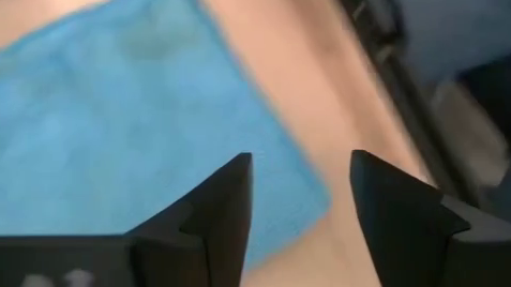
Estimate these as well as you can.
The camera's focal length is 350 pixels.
[request] Is the blue towel located at x=89, y=120 on the gripper's right or left side?
[reply] I'm going with left.
[request] What advance is still needed to bring the fingertips level with the blue towel located at x=89, y=120?
[reply] Still 2.5 in.
